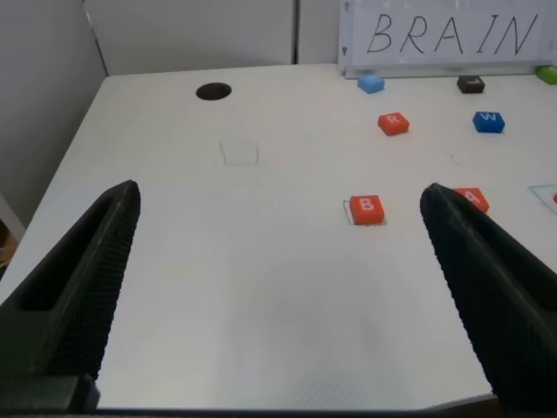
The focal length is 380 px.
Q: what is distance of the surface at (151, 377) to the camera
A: About 0.29 meters.
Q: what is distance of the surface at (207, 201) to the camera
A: About 0.43 meters.
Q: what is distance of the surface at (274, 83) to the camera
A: About 0.63 meters.
